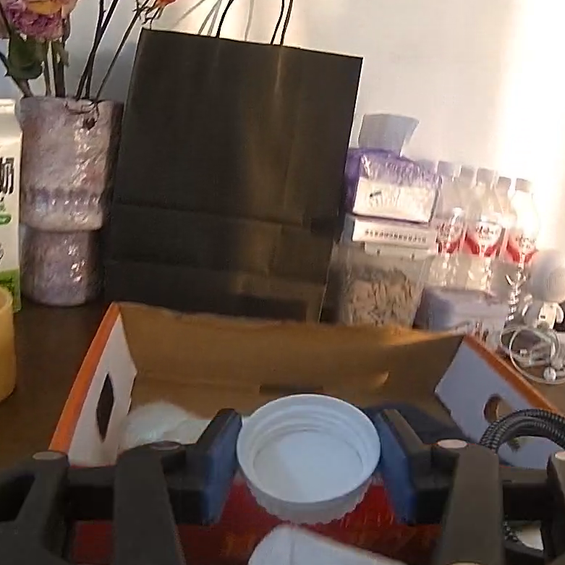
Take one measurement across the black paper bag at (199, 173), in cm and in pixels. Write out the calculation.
Physical size ≈ 26.0 cm
Opposite edges: (113, 163), (344, 192)
Size in the image = √((344 - 113)² + (192 - 163)²) = 233 px
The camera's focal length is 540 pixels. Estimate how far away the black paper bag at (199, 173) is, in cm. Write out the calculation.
Depth = focal length · physical size / size in the image = 540 · 26.0 / 233 = 60.3 cm
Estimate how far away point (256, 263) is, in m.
0.613
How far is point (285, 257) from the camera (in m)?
0.615
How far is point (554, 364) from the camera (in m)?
0.640
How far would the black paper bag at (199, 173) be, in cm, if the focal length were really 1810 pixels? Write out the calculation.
Depth = focal length · physical size / size in the image = 1810 · 26.0 / 233 = 202.0 cm
